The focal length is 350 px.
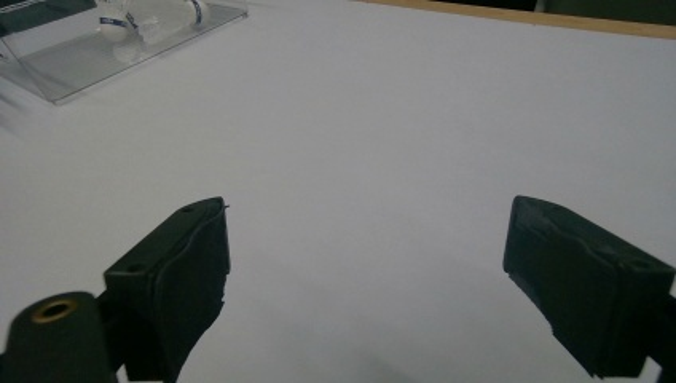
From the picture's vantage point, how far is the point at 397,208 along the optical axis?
0.194 meters

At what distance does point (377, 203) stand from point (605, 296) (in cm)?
13.7

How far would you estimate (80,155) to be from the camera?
0.252 m

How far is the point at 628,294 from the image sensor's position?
0.060 meters

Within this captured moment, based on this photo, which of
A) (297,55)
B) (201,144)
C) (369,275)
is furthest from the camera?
(297,55)

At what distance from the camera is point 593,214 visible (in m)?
0.181

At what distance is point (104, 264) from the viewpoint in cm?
18.0

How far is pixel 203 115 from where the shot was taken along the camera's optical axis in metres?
0.278

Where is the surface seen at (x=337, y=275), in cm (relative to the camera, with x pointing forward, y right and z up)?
(16.6, 0.0, -4.0)

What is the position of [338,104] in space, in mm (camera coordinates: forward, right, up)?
(275, 1, 69)

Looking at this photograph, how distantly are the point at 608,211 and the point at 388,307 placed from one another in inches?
5.16

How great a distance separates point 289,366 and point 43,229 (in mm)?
172

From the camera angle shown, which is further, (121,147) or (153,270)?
(121,147)

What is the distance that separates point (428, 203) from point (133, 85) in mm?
298

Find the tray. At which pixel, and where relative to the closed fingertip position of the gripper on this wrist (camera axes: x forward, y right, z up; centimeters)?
(120,66), offset (24.7, -23.5, 13.7)

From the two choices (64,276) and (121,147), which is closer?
(64,276)

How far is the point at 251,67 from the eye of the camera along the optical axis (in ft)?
1.095

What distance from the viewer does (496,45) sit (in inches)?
13.03
